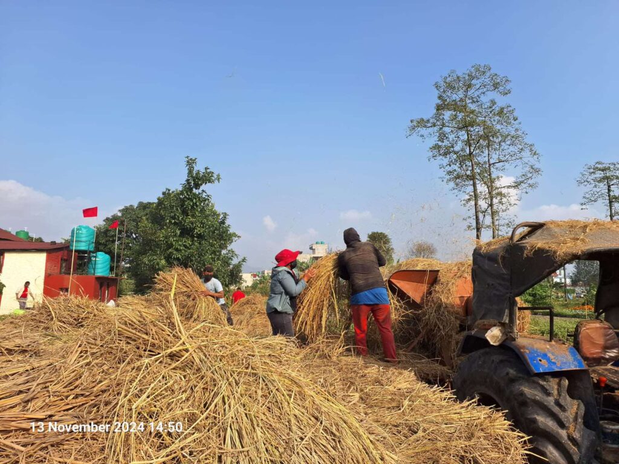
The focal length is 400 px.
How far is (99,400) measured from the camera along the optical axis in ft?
7.02

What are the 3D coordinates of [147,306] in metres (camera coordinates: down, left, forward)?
(0.76, 1.66, 4.15)

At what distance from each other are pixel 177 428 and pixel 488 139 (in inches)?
596

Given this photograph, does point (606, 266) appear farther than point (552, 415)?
Yes

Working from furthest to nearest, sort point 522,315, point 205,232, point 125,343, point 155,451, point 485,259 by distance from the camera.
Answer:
point 205,232, point 522,315, point 485,259, point 125,343, point 155,451

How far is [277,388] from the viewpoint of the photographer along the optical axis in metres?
2.47

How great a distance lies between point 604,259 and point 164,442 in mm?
4290

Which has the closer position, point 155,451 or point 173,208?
point 155,451

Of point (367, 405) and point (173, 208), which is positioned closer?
point (367, 405)

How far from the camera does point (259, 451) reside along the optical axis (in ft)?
6.82

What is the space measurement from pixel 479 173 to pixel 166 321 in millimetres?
14354

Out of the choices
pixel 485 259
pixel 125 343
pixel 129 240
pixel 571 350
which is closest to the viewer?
pixel 125 343

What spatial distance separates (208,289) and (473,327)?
185 inches

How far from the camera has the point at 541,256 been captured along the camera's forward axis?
3.10 m

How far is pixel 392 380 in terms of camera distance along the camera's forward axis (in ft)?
13.4

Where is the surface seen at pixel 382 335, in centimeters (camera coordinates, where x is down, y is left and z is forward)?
(135, -96, 530)

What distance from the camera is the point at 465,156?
48.9 ft

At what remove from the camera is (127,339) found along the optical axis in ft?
8.29

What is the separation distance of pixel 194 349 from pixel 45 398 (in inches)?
30.7

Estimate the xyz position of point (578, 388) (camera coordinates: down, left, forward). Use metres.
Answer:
(1.15, -1.97, 2.97)

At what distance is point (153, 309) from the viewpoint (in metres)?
2.99

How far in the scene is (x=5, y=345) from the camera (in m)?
2.88

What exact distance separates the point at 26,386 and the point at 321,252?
501cm
